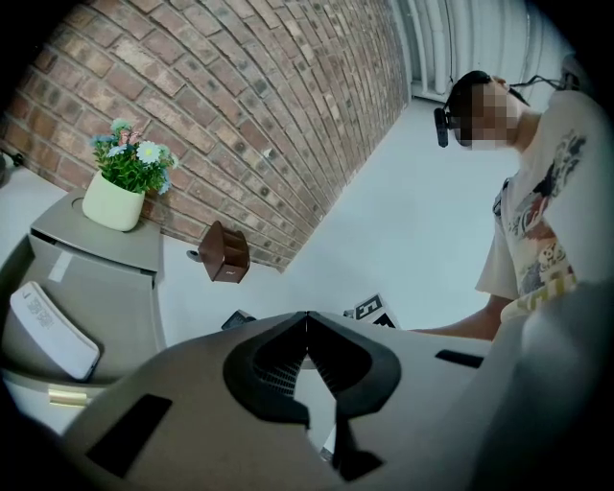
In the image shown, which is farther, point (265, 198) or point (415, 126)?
point (415, 126)

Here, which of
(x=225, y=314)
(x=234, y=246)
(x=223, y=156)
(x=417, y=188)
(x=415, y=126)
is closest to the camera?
(x=225, y=314)

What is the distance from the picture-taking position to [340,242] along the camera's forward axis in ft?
2.650

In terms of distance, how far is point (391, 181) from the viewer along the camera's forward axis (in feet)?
2.527

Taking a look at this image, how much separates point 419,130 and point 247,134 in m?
1.237

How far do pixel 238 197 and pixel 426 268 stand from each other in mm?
870

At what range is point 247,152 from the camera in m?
0.394

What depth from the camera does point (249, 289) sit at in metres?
0.454

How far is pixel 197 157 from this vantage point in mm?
305

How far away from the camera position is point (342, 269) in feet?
2.486

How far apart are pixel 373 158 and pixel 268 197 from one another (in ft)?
2.622

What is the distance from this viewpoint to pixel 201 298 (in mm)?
272

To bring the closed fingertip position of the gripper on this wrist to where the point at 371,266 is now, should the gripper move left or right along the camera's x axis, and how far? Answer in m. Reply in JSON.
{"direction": "right", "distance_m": 0.331}

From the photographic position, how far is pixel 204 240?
0.413 meters

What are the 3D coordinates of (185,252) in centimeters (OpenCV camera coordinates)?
(-35.5, 2.8, 35.8)

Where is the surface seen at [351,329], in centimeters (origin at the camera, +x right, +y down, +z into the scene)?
(2.7, 5.1, 7.6)

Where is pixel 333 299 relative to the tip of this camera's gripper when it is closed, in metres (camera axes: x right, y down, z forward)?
(0.139, 0.247, 0.622)

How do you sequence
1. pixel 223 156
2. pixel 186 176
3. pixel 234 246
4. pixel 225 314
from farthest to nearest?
pixel 234 246
pixel 223 156
pixel 186 176
pixel 225 314

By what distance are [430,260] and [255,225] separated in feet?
2.721

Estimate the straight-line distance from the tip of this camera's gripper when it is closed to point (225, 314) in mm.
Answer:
281

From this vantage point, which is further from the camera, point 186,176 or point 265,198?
point 265,198

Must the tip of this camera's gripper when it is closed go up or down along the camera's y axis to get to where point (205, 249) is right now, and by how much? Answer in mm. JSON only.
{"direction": "up", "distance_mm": 33}

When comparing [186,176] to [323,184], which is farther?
[323,184]

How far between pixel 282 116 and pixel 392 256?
767 millimetres

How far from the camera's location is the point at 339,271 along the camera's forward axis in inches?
30.08

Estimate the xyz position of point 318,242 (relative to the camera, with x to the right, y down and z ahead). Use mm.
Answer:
(80, -6, 860)

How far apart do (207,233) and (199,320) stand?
11.39 inches
